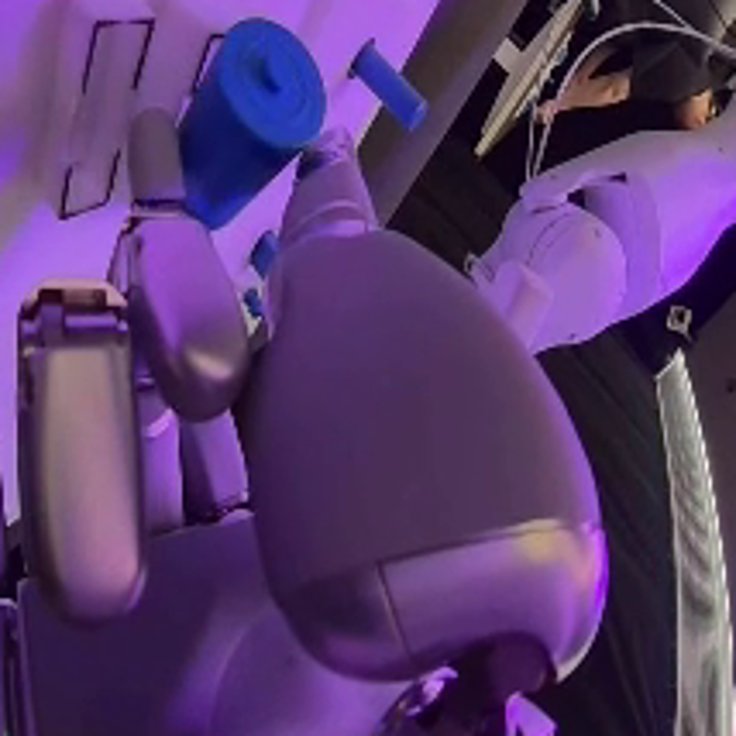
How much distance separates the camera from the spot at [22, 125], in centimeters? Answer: 9.0 centimeters.
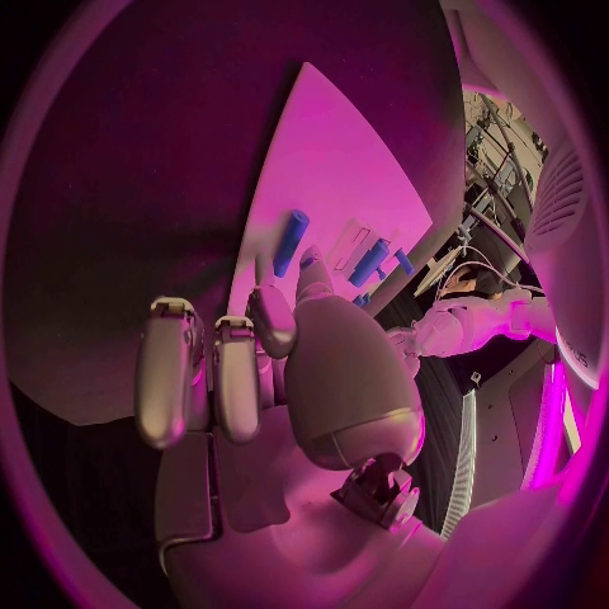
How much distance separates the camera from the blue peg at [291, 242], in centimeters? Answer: 12.8 centimeters.
